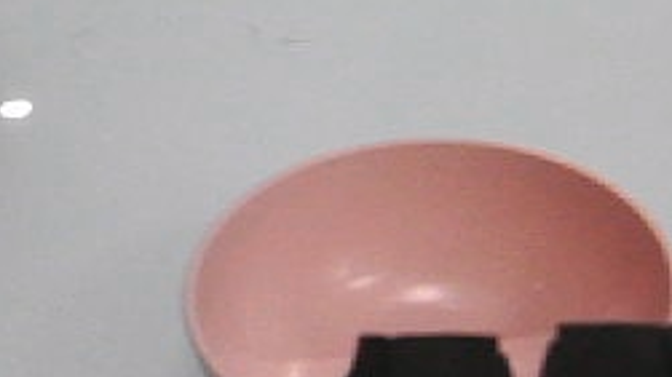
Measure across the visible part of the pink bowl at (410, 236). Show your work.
Actual size ≈ 14.0 cm
Edges: (194, 337), (657, 235)
Apparent size = sqrt((657 - 194)^2 + (337 - 235)^2) = 474 px
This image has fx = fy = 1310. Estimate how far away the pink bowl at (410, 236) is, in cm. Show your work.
Distance from the camera = focal length * actual size / apparent size = 1310 * 14.0 / 474 = 38.7 cm
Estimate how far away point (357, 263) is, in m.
0.42
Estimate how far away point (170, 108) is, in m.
0.54
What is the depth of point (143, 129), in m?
0.53
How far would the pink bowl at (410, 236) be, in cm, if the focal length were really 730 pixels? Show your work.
Distance from the camera = focal length * actual size / apparent size = 730 * 14.0 / 474 = 21.6 cm
